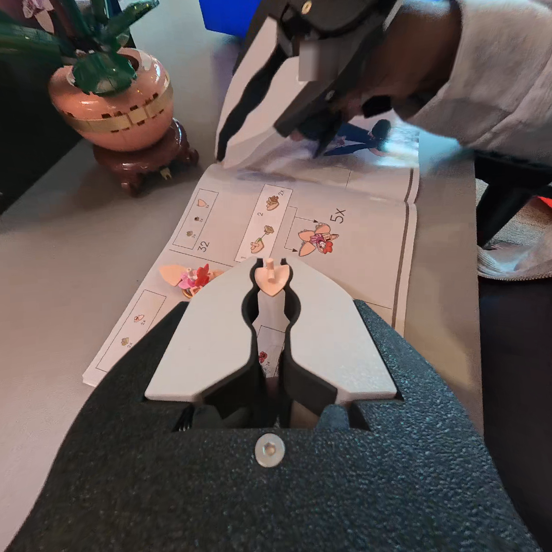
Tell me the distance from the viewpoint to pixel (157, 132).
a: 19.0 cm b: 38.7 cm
a
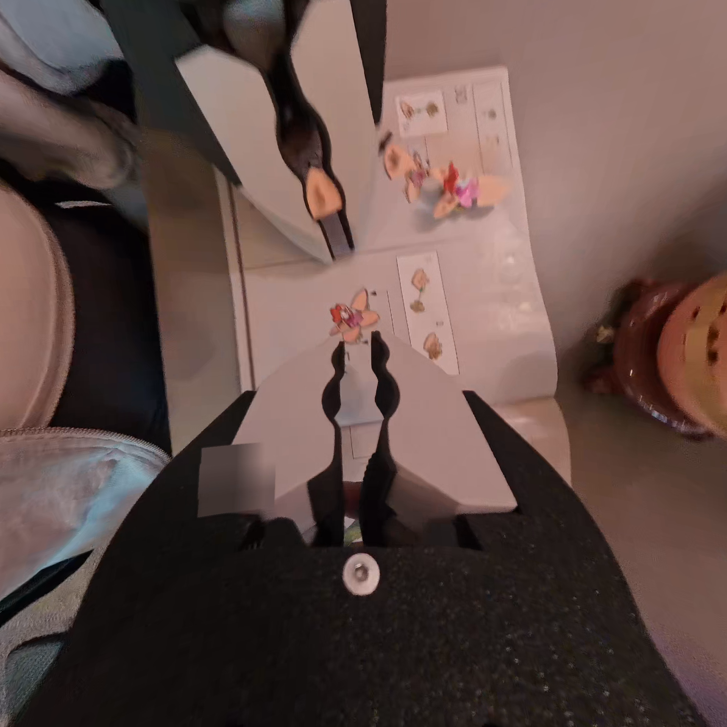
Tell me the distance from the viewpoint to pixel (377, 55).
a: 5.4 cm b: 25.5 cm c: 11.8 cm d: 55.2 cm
c
